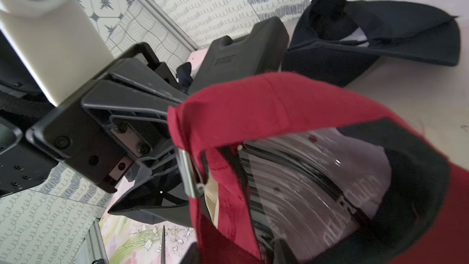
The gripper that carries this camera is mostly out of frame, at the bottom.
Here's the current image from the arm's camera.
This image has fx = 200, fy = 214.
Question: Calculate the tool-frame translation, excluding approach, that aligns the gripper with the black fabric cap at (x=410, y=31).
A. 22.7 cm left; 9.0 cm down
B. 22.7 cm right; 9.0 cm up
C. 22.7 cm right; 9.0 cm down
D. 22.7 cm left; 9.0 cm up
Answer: B

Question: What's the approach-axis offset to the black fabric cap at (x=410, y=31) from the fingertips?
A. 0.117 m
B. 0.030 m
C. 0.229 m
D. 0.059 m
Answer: C

